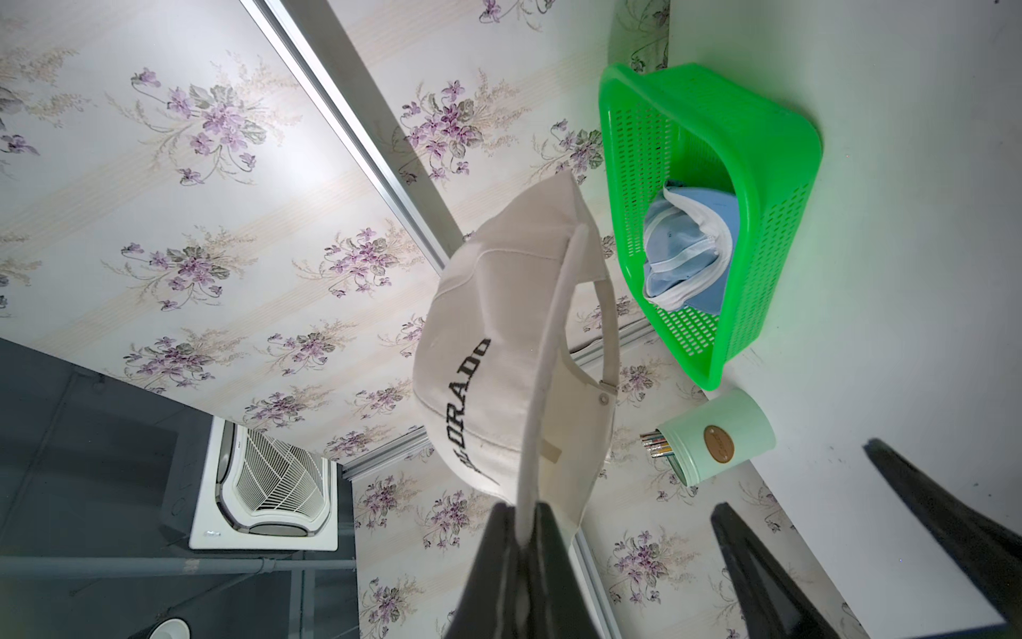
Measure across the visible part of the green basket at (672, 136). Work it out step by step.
True size ≈ 34.9 cm
Opposite edges: (643, 311), (725, 80)
Size in pixels = √((725 − 643)² + (311 − 80)²) = 245 px
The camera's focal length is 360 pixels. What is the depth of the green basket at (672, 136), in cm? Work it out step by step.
Depth = focal length × true size / size in pixels = 360 × 34.9 / 245 = 51.3 cm
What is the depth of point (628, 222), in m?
0.570
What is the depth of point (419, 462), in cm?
97.5
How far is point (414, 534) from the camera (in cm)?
88.6
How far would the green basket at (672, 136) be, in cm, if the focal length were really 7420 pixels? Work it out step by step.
Depth = focal length × true size / size in pixels = 7420 × 34.9 / 245 = 1057.0 cm
